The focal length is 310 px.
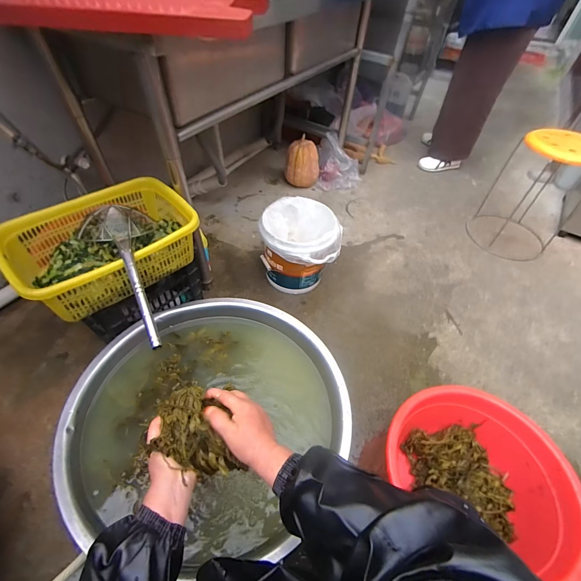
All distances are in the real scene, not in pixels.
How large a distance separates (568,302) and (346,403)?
1071mm

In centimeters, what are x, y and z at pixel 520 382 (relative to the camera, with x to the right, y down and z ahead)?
(72.0, 29.6, 98.2)

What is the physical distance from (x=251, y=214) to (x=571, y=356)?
134.9 centimetres

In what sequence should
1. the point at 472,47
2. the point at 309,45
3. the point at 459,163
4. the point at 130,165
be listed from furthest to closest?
1. the point at 459,163
2. the point at 472,47
3. the point at 130,165
4. the point at 309,45

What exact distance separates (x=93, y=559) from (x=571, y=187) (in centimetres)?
226.8

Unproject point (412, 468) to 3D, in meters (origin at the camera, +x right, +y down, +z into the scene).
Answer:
(0.318, 0.473, 0.793)

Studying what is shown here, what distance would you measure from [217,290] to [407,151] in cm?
149.6

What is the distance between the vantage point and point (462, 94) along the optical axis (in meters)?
1.672

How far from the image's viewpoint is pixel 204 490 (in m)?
0.626

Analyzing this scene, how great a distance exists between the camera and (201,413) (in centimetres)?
42.9

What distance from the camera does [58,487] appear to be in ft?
1.913

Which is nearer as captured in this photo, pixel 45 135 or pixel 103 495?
pixel 103 495

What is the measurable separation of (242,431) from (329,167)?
4.950 feet

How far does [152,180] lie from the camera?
0.852m

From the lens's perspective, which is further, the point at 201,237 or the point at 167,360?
the point at 201,237

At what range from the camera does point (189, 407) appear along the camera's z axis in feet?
1.419

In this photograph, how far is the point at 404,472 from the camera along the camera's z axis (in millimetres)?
792

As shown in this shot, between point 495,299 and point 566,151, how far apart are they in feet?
1.842

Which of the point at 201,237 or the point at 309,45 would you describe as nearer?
the point at 201,237

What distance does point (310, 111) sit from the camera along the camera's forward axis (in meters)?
1.779

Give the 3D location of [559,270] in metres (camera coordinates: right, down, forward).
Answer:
(1.117, -0.074, 1.342)

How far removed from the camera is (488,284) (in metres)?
1.258

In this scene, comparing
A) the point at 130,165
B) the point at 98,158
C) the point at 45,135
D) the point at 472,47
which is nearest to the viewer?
the point at 45,135
